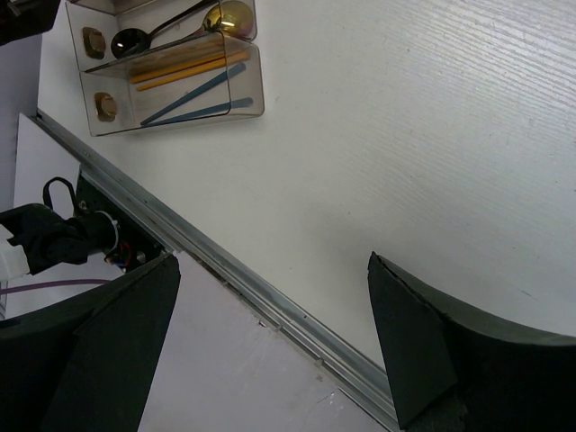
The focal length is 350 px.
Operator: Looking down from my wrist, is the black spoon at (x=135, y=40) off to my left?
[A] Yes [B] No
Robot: A
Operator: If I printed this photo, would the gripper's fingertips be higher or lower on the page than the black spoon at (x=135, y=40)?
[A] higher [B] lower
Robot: B
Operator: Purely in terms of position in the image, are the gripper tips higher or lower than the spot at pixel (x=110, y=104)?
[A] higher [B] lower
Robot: B
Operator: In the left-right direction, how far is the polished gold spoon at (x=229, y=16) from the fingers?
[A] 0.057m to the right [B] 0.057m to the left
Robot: B
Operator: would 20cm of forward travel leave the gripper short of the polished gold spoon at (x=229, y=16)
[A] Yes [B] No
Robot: A
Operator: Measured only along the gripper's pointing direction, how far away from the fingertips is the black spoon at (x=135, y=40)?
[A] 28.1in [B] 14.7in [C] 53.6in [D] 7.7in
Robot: B
